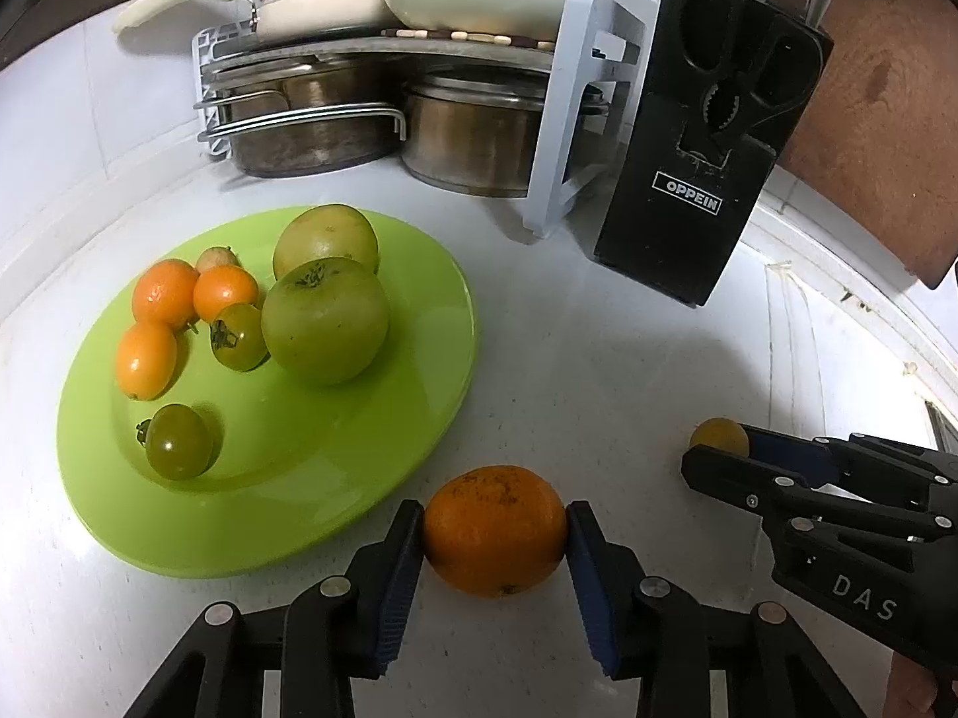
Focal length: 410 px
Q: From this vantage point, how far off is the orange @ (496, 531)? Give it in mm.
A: 97 millimetres
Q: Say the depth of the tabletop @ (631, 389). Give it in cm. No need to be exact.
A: 19 centimetres
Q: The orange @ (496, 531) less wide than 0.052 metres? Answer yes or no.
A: Yes
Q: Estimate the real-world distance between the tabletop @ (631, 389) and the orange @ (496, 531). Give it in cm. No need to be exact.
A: 12 centimetres
